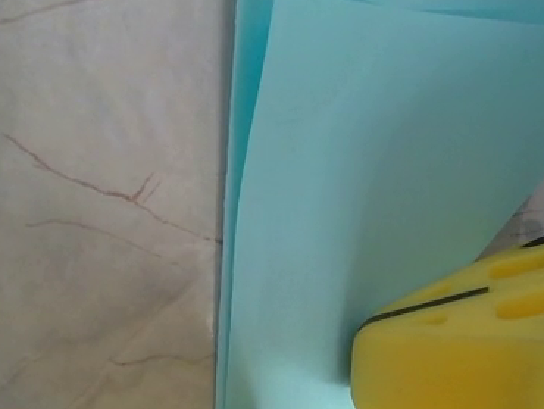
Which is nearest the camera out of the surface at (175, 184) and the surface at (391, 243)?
the surface at (175, 184)
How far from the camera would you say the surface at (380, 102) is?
89 mm
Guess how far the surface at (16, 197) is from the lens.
64 mm
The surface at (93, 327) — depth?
72 mm
